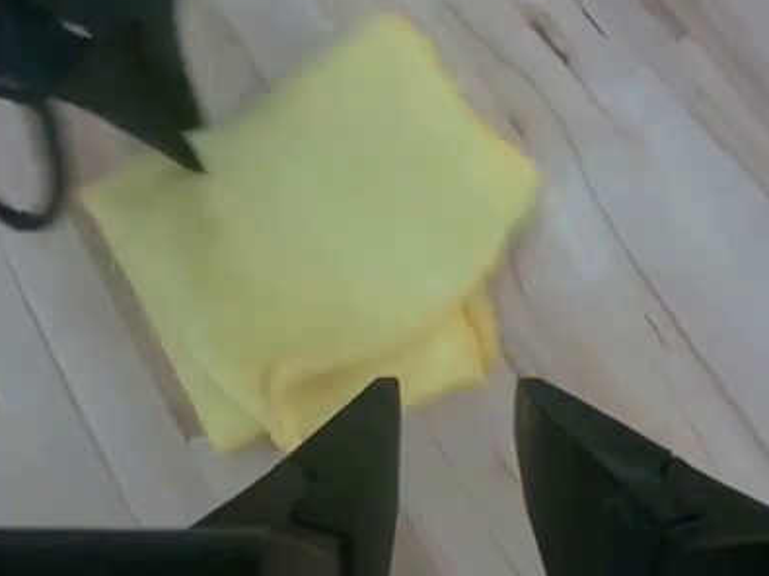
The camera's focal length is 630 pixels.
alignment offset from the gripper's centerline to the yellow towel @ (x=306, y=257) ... 5.2 centimetres left, then 3.0 centimetres down
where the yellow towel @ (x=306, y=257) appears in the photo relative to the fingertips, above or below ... above
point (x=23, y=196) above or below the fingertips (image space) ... above
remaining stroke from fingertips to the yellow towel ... 17.7 centimetres
